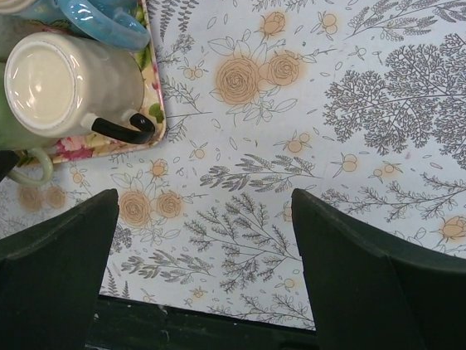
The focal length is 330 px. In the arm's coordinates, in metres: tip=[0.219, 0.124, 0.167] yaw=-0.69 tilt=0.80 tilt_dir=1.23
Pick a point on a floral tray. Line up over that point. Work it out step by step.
Floral tray: at (91, 146)
Going straight down, the gripper lands at: (263, 154)
Error right in the picture: about -0.185 m
Error up in the picture: about 0.001 m
Picture right, in the arm's axes = (cos(yaw), sin(yaw)) = (cos(-0.69), sin(-0.69)) = (0.771, -0.637)
Picture up, in the arm's axes = (-sin(yaw), cos(yaw)) = (0.637, 0.771)
Move = error right * picture right + error up * picture up = -0.185 * (0.771, -0.637) + 0.001 * (0.637, 0.771) = (-0.142, 0.119) m
New position = tip + move = (0.219, 0.124) + (-0.142, 0.119) = (0.077, 0.243) m
Distance to move = sqrt((-0.142)^2 + 0.119^2) = 0.185 m
Already lined up (within 0.02 m)? 0.185 >= 0.02, so no
